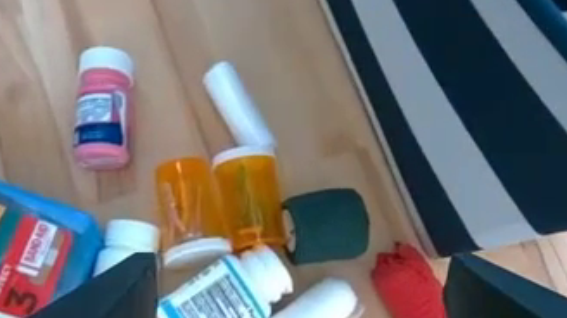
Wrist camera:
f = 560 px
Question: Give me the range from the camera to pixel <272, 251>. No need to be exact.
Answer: 37 cm

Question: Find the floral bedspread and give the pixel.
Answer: I don't see the floral bedspread anywhere in the frame.

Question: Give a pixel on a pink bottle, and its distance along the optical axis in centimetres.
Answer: <104, 106>, 38 cm

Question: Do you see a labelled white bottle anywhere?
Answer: Yes

